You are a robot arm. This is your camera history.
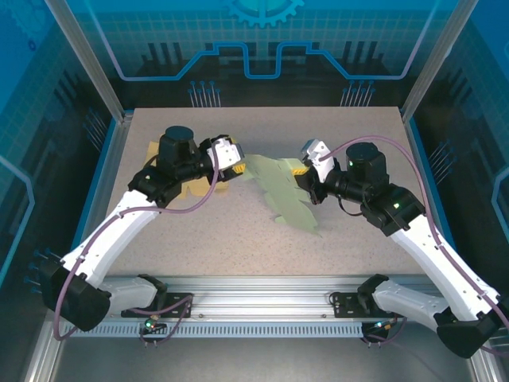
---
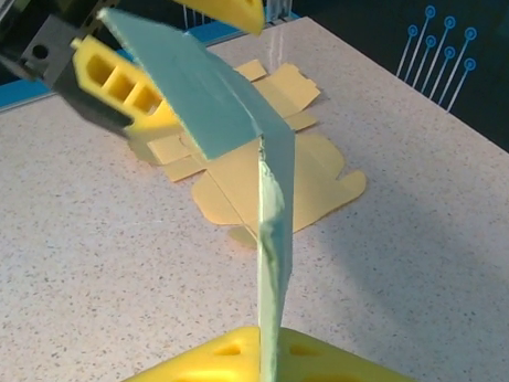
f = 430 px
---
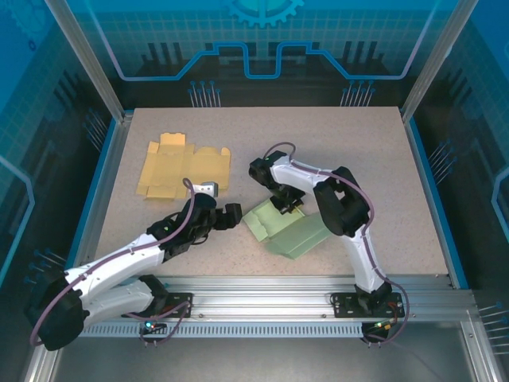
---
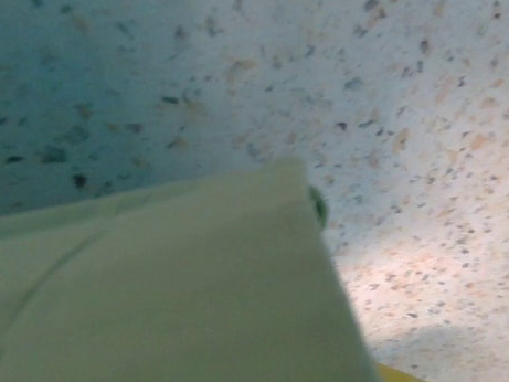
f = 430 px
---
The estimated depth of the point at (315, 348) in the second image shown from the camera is 8cm.
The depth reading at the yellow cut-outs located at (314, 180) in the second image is 57cm.
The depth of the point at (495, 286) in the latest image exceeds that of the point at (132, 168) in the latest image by 8cm.
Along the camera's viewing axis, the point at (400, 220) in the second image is 53cm out.
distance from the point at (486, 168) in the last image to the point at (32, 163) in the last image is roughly 10cm
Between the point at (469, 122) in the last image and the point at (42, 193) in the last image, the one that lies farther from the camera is the point at (469, 122) in the last image.
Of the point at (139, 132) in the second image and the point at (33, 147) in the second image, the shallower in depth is the point at (139, 132) in the second image.
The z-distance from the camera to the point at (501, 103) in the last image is 10cm.
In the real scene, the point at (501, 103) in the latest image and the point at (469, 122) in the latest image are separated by 1cm, point to point.
